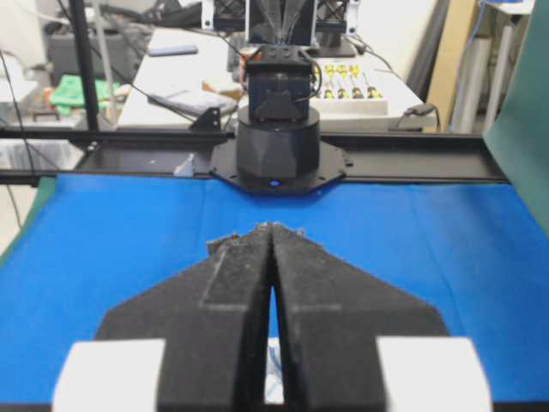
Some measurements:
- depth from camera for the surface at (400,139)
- Roughly 94.5 cm.
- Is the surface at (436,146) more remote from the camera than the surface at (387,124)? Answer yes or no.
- No.
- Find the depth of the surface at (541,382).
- Roughly 47.9 cm.
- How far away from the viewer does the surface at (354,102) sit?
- Roughly 111.5 cm.
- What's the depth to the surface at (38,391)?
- Roughly 48.6 cm.
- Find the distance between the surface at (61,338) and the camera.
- Roughly 54.1 cm.
